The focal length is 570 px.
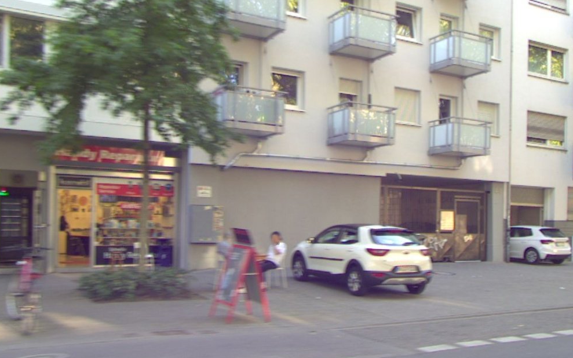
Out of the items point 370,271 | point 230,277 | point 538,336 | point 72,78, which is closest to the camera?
point 538,336

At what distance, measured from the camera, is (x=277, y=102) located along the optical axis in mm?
15949

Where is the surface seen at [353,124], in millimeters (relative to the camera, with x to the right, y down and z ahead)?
(1979, -1552, 17150)

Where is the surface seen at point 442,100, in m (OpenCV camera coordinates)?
(5.68, -2.74, 21.12)

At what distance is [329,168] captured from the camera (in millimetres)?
18256

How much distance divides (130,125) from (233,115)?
279 cm

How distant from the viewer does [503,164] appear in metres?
21.9

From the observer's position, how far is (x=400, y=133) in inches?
771

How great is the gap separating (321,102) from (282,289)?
25.7 feet

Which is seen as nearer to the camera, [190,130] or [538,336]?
[538,336]

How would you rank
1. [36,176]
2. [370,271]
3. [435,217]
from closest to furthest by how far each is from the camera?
[370,271]
[36,176]
[435,217]

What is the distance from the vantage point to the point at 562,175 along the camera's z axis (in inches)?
944

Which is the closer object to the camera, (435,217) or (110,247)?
(110,247)

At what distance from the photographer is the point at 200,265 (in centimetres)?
1593

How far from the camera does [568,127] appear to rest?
79.9 ft

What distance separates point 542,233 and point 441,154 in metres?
5.15

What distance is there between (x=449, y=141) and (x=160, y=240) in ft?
35.9

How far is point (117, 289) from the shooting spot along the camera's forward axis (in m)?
10.4

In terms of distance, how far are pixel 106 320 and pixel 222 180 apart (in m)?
8.97

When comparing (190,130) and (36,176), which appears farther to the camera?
(36,176)

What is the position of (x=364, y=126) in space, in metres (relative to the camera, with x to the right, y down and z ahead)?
(2.34, -1.51, 17.35)

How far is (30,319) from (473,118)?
1773cm

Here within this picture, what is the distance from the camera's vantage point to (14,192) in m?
16.4
